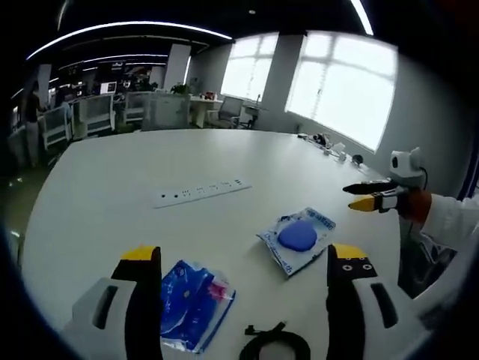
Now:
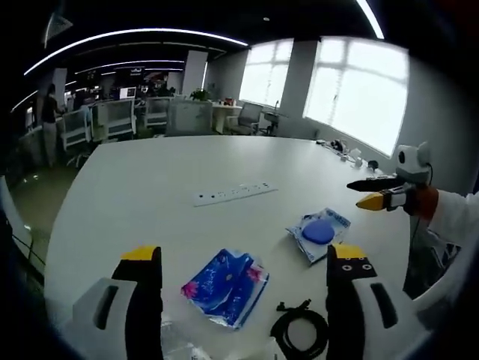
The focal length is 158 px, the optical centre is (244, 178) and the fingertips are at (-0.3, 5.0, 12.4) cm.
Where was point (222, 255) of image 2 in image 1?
[180, 267]
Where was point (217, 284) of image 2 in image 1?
[174, 301]
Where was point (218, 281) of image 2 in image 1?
[175, 298]
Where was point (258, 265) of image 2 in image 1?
[222, 280]
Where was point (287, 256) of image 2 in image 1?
[259, 268]
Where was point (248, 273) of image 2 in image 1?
[210, 290]
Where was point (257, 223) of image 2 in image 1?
[225, 226]
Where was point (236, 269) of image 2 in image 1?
[195, 285]
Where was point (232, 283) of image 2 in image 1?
[189, 302]
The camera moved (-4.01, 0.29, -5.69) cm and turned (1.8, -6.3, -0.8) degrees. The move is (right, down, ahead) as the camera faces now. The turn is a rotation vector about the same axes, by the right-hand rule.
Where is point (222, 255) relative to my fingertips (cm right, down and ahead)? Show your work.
Same point in image 1: (180, 267)
Lens distortion: too large to triangulate
Depth by eye ≈ 27.0 cm
Right of the camera ≈ -4.1 cm
Down from the camera ≈ 14.4 cm
Offset = (right, down, depth) - fingertips = (-4.1, 14.4, 27.0) - (-0.3, 5.0, 12.4) = (-3.8, 9.4, 14.6) cm
Is that point where the fingertips would close? no
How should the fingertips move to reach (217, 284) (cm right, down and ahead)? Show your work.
Same point in image 1: (174, 301)
Lens distortion: too large to triangulate
Depth by eye ≈ 21.6 cm
Right of the camera ≈ -4.5 cm
Down from the camera ≈ 17.5 cm
Offset = (right, down, depth) - fingertips = (-4.5, 17.5, 21.6) - (-0.3, 5.0, 12.4) = (-4.2, 12.5, 9.2) cm
Is that point where the fingertips would close? no
